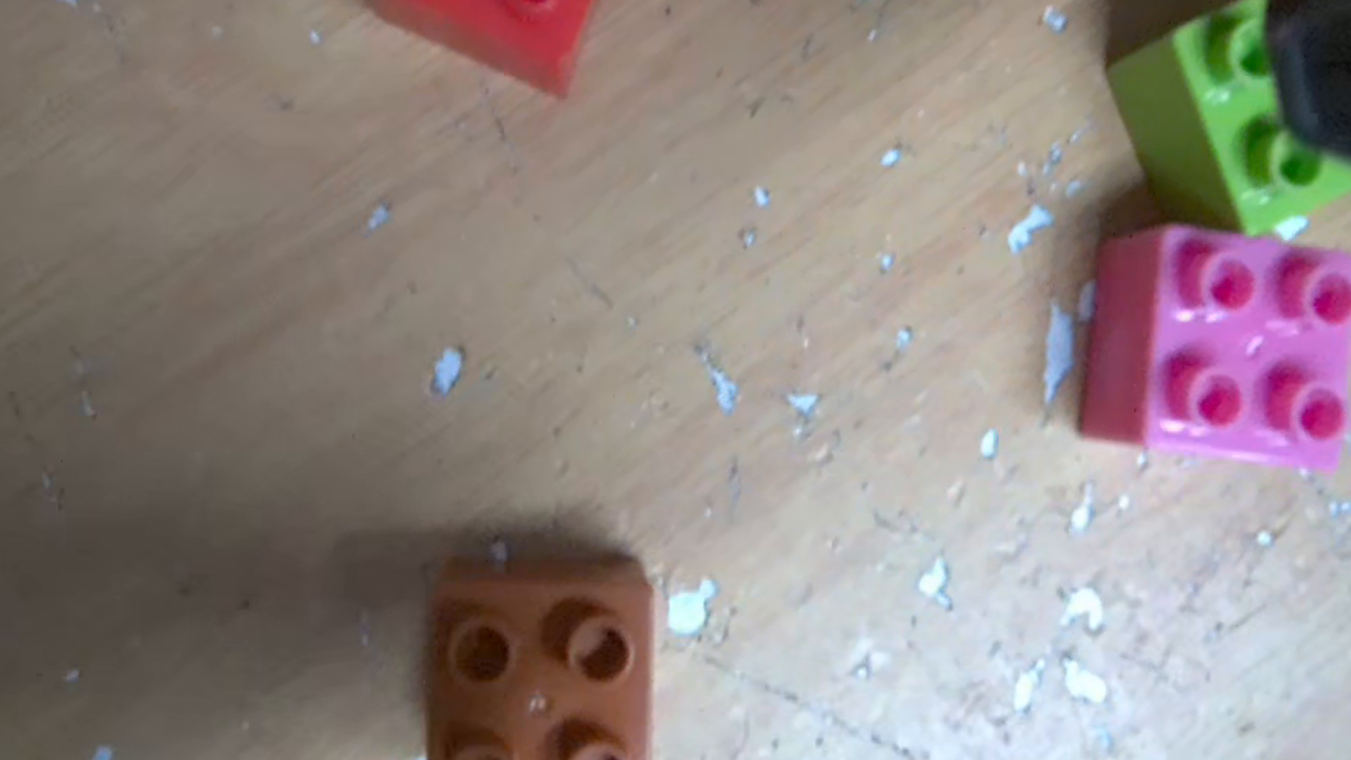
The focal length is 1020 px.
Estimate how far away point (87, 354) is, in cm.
15.5
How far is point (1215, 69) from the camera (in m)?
0.15
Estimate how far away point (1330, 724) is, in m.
0.18
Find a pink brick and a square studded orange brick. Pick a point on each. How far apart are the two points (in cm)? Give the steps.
Pink brick: pixel (1224, 320), depth: about 15.4 cm
Square studded orange brick: pixel (535, 630), depth: about 14.5 cm
Offset in the image plane: about 11.1 cm
Depth offset = 15.4 - 14.5 = 0.9 cm
Distance = sqrt(offset in the image plane^2 + depth offset^2) = sqrt(11.1^2 + 0.9^2) = 11.1 cm
